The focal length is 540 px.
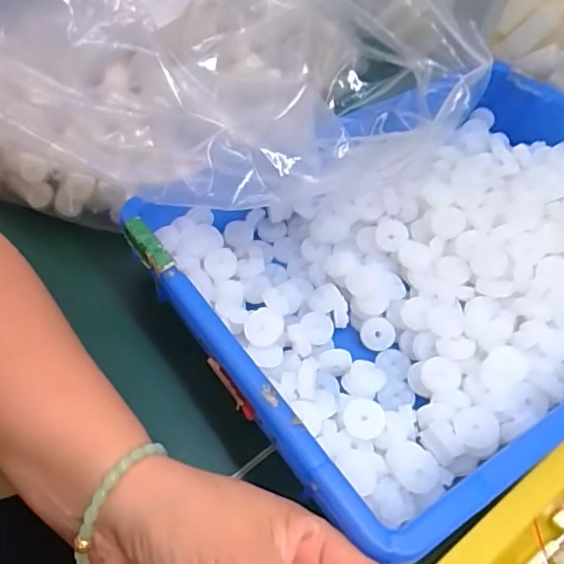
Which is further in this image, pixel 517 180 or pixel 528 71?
pixel 528 71

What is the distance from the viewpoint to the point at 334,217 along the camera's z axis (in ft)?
1.29

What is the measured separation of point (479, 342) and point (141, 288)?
8.50 inches

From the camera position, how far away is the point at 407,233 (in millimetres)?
385

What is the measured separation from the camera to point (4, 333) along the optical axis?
25.7 cm

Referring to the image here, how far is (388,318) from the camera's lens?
363 mm

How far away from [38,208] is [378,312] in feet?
0.82

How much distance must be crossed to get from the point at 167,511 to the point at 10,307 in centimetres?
13.5

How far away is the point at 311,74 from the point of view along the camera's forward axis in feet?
1.42

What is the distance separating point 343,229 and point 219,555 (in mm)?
241

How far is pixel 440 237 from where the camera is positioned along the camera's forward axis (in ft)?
1.25

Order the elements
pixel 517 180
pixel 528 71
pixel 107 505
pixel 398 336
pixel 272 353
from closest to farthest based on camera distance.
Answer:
pixel 107 505 < pixel 272 353 < pixel 398 336 < pixel 517 180 < pixel 528 71

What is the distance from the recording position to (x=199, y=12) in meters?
0.41

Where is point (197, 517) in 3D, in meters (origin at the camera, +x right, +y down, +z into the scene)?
(-0.036, 0.095, 0.217)

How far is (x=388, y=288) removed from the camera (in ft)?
1.22

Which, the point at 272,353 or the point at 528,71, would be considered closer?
the point at 272,353

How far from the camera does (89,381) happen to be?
259 millimetres

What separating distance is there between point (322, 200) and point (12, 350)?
0.25 metres

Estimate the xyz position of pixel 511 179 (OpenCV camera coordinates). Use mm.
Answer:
(156, -72, 409)

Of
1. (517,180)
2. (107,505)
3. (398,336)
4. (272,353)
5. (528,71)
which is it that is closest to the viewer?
(107,505)

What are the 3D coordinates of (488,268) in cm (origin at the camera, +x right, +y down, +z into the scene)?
(12.7, -0.9, 36.9)

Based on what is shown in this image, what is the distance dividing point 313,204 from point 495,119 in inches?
8.17

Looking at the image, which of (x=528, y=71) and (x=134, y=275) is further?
(x=528, y=71)
